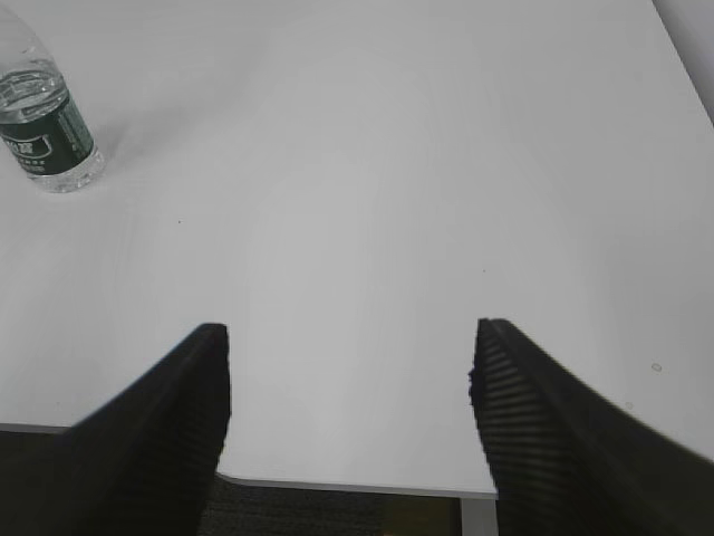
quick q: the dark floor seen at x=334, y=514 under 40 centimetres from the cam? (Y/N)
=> N
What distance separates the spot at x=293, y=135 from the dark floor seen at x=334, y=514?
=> Approximately 69.0 centimetres
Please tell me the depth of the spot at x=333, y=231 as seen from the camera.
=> Approximately 42.3 centimetres
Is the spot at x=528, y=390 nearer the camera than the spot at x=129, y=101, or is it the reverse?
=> The spot at x=528, y=390
